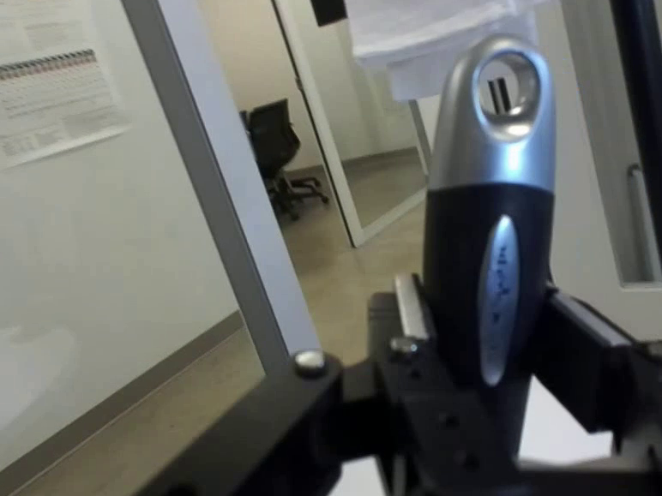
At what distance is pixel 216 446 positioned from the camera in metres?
0.10

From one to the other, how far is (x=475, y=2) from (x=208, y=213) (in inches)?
21.09

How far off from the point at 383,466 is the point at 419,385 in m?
0.02

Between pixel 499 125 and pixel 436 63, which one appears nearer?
pixel 499 125

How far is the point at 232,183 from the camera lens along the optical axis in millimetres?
855

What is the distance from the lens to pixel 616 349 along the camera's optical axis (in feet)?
0.41

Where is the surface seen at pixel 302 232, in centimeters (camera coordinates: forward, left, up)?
(458.1, 20.7, 11.3)

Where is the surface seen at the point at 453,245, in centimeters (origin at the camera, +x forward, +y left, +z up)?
(14.1, -2.7, 0.1)

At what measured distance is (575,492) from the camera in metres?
0.09

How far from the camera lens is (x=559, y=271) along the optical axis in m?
1.80

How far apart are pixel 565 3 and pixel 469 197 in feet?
5.10

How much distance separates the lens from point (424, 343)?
12.9cm

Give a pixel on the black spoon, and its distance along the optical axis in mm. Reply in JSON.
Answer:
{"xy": [489, 254], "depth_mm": 137}

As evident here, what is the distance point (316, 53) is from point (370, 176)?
97.7 centimetres

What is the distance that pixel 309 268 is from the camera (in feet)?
12.05

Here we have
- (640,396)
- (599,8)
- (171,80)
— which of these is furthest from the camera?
(599,8)

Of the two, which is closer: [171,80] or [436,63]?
[436,63]

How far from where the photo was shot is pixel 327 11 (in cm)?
57.9
